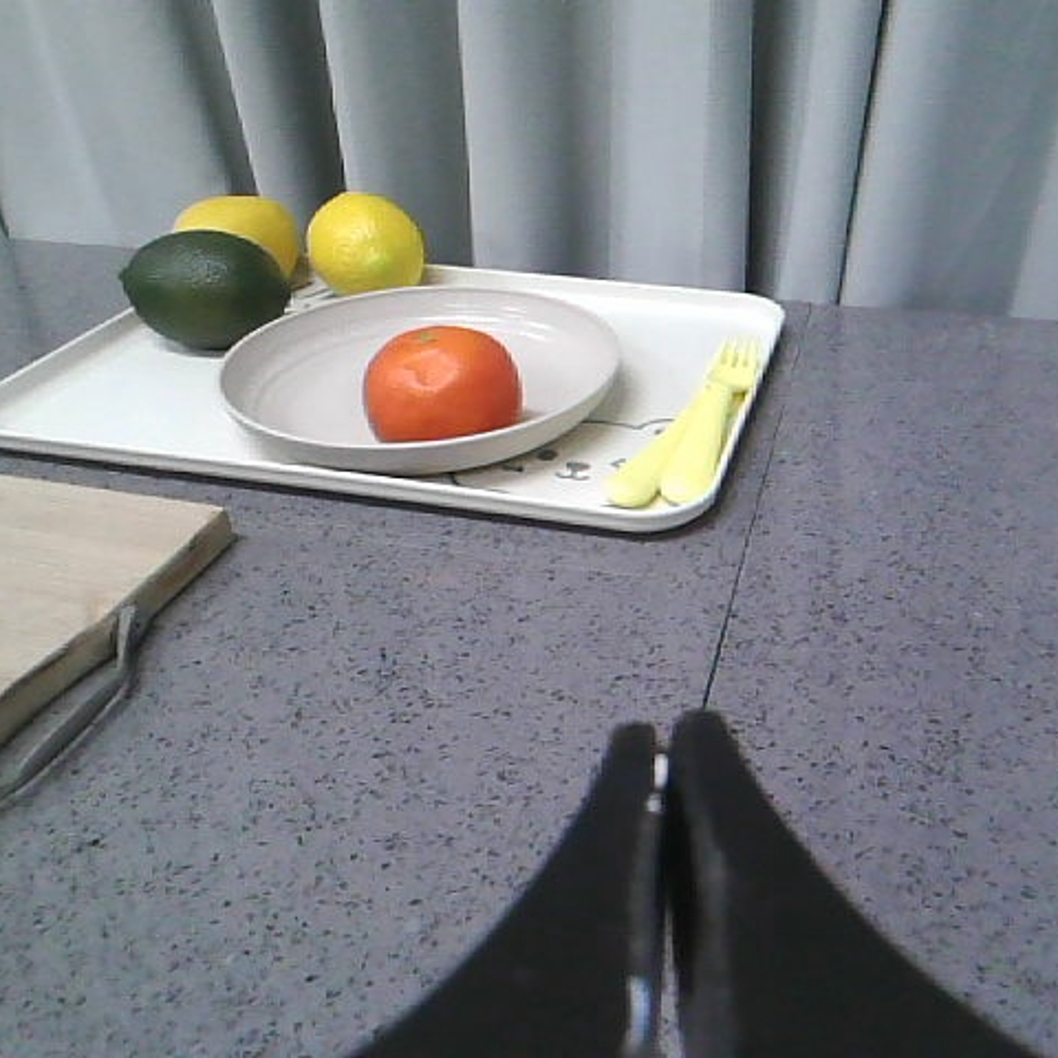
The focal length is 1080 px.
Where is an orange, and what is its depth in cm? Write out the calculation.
Pixel: (439, 384)
Opposite edges: (363, 386), (520, 379)
Apparent size = sqrt((520 - 363)^2 + (386 - 379)^2) = 157 px
Physical size ≈ 6.9 cm
Distance = focal length * physical size / apparent size = 1080 * 6.9 / 157 = 47.5 cm
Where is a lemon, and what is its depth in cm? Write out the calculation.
Pixel: (362, 236)
Opposite edges: (307, 247), (421, 234)
Apparent size = sqrt((421 - 307)^2 + (247 - 234)^2) = 115 px
Physical size ≈ 6.7 cm
Distance = focal length * physical size / apparent size = 1080 * 6.7 / 115 = 62.9 cm
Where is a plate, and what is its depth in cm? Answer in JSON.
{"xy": [294, 375], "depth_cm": 58.7}
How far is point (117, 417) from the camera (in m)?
0.553
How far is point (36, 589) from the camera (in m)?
0.403
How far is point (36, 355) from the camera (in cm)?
62.9
